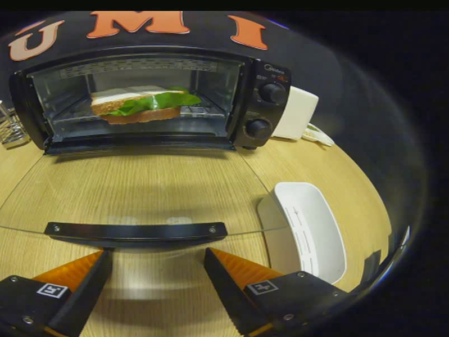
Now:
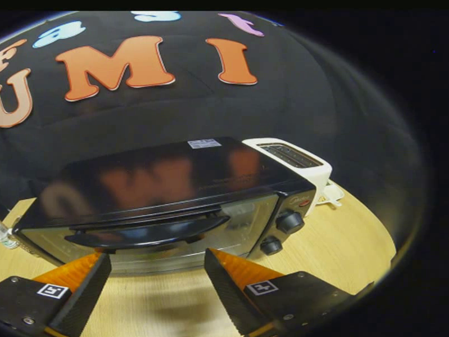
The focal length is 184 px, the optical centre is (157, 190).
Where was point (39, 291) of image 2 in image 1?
on the gripper
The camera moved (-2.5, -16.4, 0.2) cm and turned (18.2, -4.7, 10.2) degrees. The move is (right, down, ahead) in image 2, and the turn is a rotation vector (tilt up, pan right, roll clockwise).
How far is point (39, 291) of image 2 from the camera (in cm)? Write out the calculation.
In image 1: it moves with the camera, so can't triangulate
Estimated depth: about 6.6 cm
